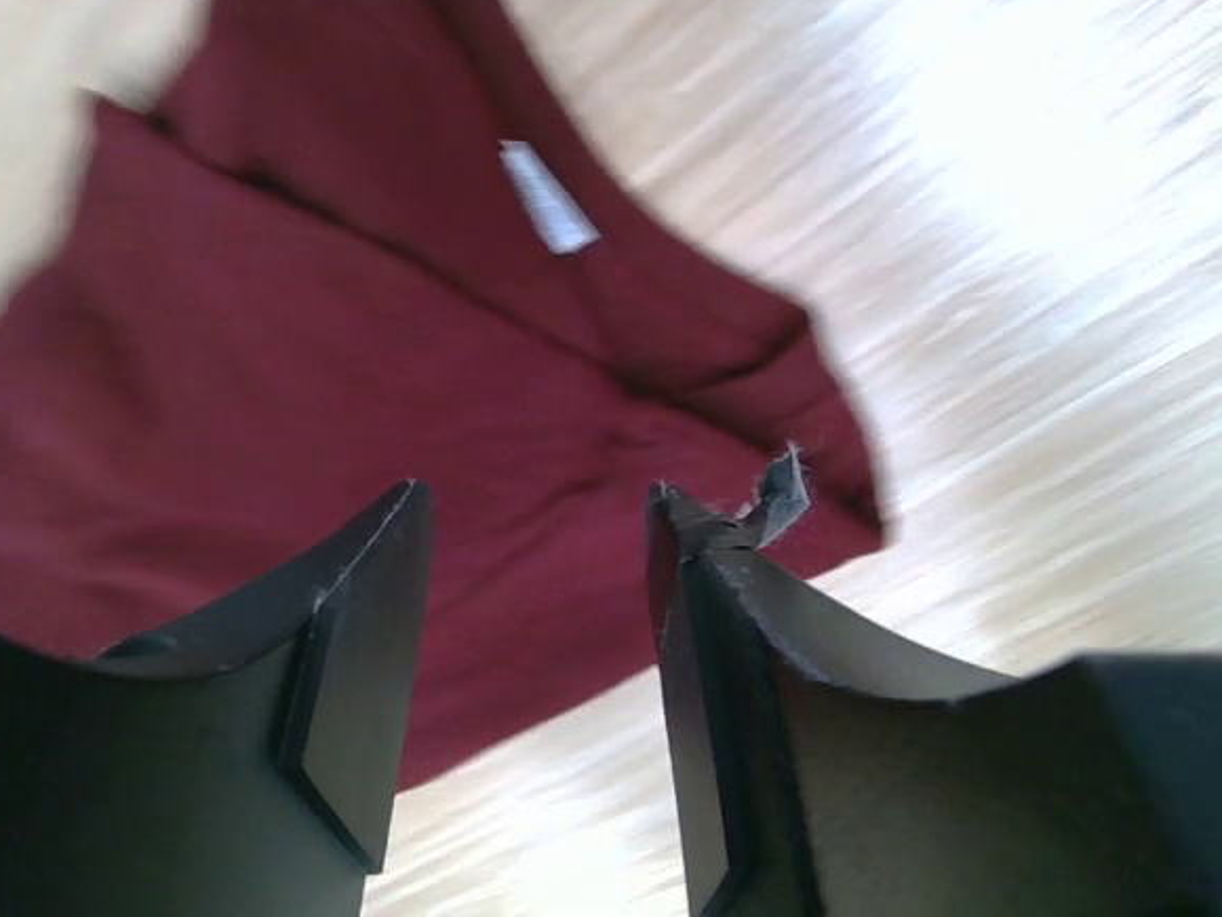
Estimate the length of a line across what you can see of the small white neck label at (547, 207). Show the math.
Actual size ≈ 3.5 cm
Edge pixels: (501, 148), (580, 249)
Size in pixels = √((580 - 501)² + (249 - 148)²) = 128 px
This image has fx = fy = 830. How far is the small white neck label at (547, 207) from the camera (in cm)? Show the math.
Depth = focal length · actual size / size in pixels = 830 · 3.5 / 128 = 22.7 cm
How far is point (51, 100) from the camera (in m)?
0.246
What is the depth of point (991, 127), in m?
0.211
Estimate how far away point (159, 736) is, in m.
0.050
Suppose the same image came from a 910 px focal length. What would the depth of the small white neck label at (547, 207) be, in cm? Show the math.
Depth = focal length · actual size / size in pixels = 910 · 3.5 / 128 = 24.9 cm
